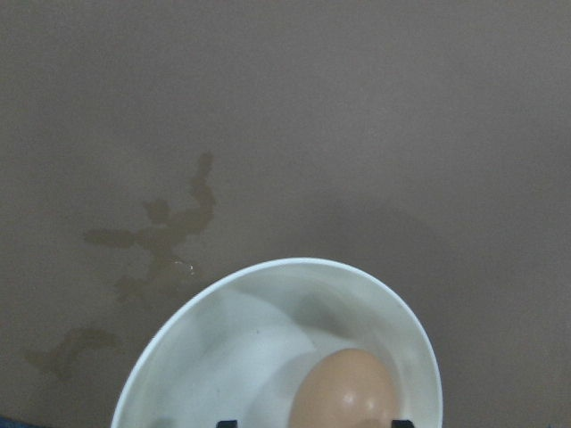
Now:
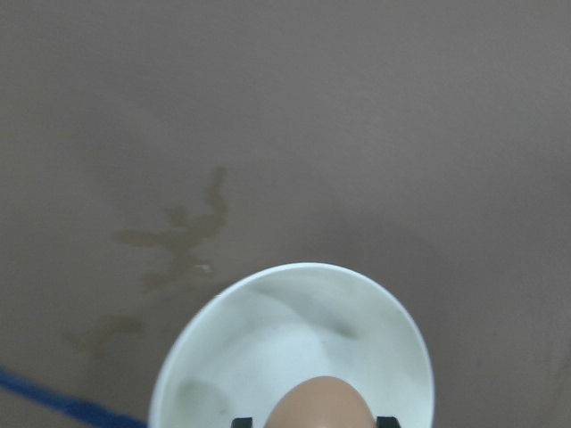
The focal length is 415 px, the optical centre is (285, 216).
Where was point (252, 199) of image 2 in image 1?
[243, 190]
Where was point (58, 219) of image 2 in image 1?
[15, 217]
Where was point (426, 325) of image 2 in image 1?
[434, 324]
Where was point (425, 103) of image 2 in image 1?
[431, 81]
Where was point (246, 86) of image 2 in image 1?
[233, 61]
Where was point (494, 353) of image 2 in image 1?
[506, 351]
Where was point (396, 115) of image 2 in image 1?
[401, 93]
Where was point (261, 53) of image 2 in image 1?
[250, 23]
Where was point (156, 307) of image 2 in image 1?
[135, 315]
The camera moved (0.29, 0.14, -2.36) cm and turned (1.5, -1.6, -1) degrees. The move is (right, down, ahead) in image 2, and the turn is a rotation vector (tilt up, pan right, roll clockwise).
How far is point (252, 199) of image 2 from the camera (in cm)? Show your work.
In image 1: (243, 190)
Lens distortion: small
Corrected for the turn = (243, 190) rotated by (-1.5, 1.6, 1) degrees = (255, 200)
Disparity in x = 255 - 252 = 3 px, too small to triangulate
Depth ~ 20.4 cm
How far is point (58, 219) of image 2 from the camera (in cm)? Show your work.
In image 1: (15, 217)
Lens distortion: small
Corrected for the turn = (15, 217) rotated by (-1.5, 1.6, 1) degrees = (31, 223)
Disparity in x = 31 - 58 = -27 px
Pixels from centre = 31 - 285 = -254 px
Depth = (focal length * move right - pixels from centre * move ahead) / disparity = (415 * 0.29 - (-254) * (-2.36)) / (-27) = (120.35 - 599.44) / (-27) = -479.09 / (-27) = 17.7 cm
